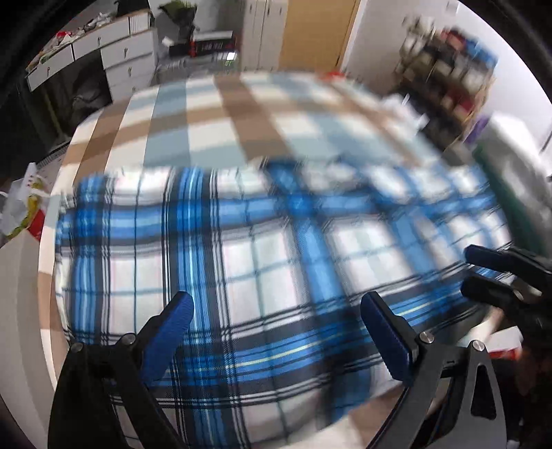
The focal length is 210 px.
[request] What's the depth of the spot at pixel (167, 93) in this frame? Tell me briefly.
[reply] Approximately 30.7 centimeters.
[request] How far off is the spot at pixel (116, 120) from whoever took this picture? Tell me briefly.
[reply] Its depth is about 25.2 centimeters.
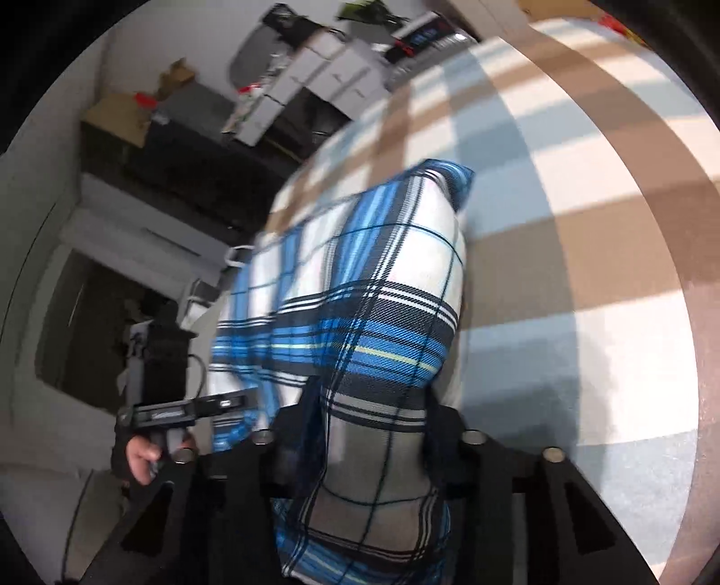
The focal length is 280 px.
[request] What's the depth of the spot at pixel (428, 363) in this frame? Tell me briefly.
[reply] Approximately 10.1 centimeters.
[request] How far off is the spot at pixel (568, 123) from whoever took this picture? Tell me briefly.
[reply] Its depth is about 12.0 centimeters.
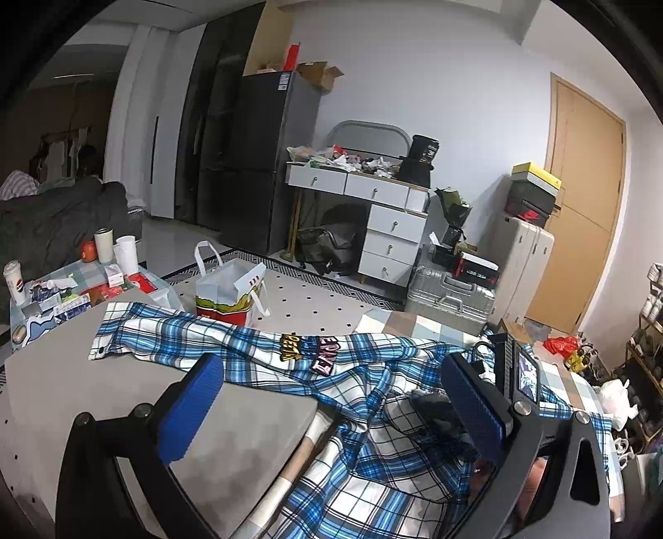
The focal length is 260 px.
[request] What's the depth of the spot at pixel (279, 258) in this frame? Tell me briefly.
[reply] Approximately 183.4 centimeters.
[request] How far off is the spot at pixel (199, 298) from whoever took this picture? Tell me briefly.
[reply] Its depth is about 78.6 centimeters.
